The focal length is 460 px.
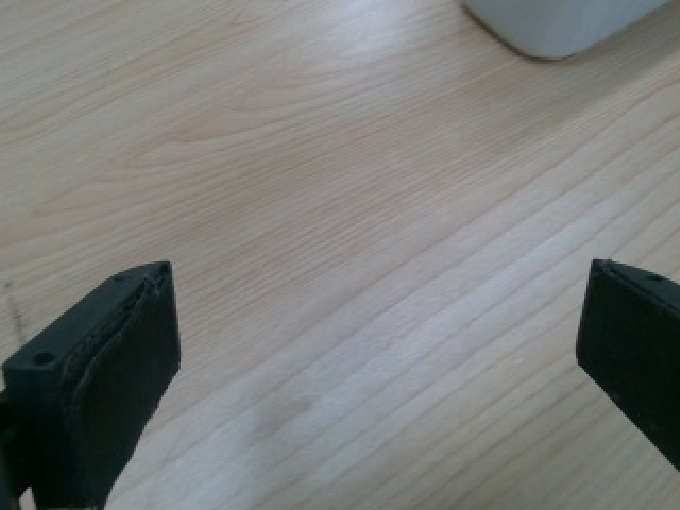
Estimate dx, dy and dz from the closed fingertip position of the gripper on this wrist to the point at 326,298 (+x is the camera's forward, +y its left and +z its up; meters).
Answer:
(0.050, 0.011, -0.008)

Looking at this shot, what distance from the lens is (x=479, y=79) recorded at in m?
0.205

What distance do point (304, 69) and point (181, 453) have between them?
16.7cm

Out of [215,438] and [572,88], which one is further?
[572,88]

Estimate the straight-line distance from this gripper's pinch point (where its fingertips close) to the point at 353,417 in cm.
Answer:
5.5

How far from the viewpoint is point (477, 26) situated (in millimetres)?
220

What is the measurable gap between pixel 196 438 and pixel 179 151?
11.6 cm

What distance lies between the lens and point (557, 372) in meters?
0.150

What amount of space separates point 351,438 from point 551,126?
0.483 feet

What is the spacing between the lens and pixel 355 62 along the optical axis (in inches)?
8.38

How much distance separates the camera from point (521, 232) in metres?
0.172

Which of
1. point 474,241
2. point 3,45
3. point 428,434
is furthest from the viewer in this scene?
point 3,45

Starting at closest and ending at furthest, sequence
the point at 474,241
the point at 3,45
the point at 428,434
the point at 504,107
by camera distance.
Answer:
the point at 428,434 → the point at 474,241 → the point at 504,107 → the point at 3,45

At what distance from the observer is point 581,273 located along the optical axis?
0.165 metres

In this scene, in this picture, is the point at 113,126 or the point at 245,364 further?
the point at 113,126

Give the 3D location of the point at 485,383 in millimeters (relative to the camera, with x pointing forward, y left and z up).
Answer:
(150, -47, -42)

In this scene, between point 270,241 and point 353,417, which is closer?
point 353,417

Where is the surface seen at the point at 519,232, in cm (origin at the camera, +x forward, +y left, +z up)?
(17.2, -6.6, 0.8)

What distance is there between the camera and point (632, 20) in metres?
0.207

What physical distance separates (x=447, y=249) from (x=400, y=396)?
0.183ft

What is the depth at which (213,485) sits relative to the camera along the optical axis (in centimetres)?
13.9

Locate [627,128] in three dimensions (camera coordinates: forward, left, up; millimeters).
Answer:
(190, -118, 52)

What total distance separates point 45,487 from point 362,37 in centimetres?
21.5

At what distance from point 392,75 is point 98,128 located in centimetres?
13.3

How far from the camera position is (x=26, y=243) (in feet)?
0.584

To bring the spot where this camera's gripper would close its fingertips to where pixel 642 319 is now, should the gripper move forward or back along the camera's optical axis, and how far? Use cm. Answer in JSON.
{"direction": "back", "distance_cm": 3.4}

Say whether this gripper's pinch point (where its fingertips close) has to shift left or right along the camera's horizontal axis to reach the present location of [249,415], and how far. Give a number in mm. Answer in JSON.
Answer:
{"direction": "left", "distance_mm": 36}
